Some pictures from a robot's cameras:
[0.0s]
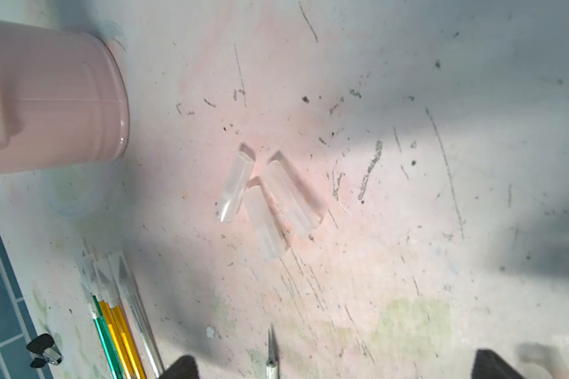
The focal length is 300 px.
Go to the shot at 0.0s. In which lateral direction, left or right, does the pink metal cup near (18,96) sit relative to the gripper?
left
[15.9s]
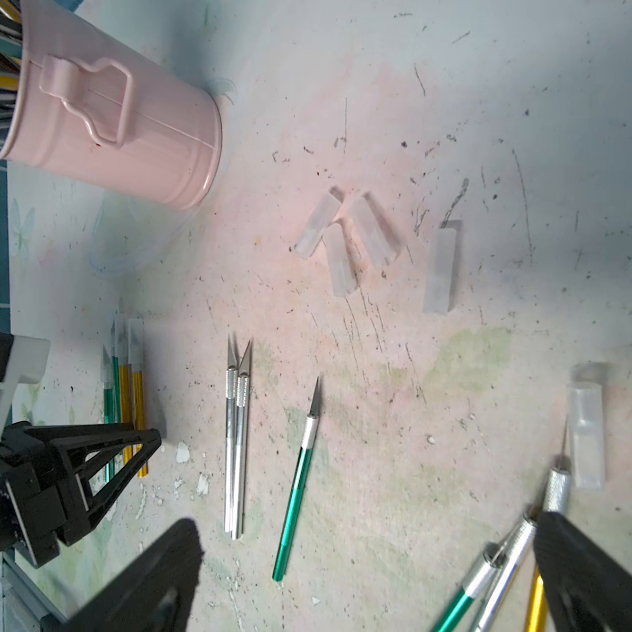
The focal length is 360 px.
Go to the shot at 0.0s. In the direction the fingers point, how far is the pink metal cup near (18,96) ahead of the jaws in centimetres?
11
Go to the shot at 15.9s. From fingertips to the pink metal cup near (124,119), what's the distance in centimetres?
26
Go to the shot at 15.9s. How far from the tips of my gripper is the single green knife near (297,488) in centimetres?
15
